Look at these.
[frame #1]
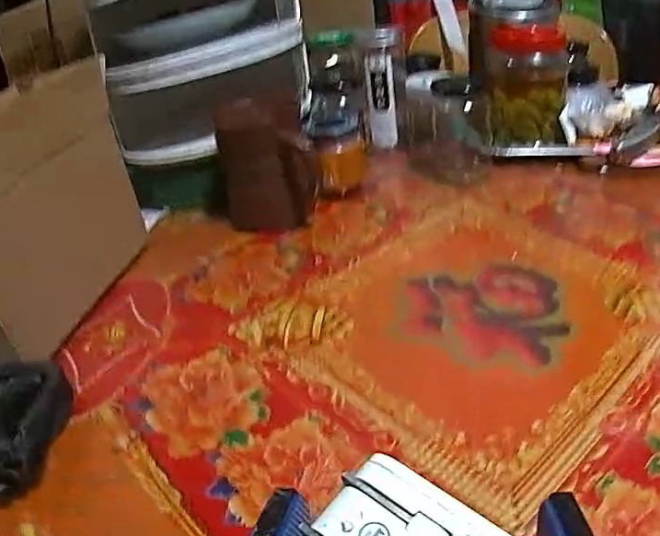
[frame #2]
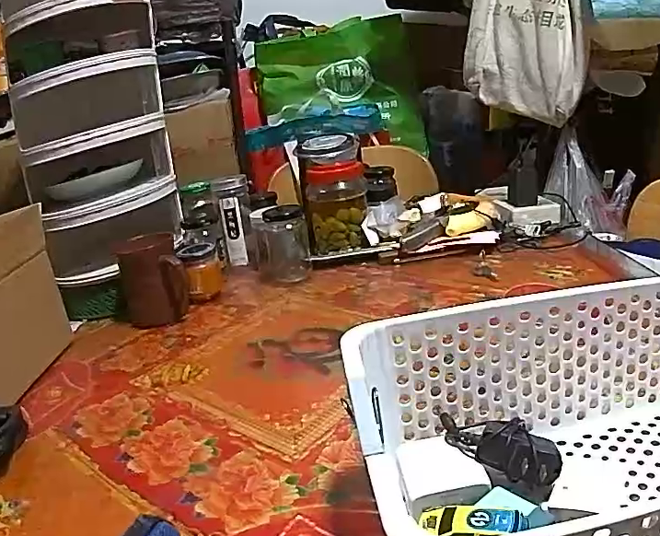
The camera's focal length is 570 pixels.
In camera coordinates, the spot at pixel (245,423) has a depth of 20 inches.
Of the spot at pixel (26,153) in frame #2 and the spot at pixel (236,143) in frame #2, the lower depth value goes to the spot at pixel (26,153) in frame #2.
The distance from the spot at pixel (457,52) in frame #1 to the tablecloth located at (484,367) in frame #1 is 32 inches.
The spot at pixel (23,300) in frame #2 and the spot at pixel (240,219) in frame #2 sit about 15 inches from each other.
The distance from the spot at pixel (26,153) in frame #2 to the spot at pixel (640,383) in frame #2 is 33 inches.
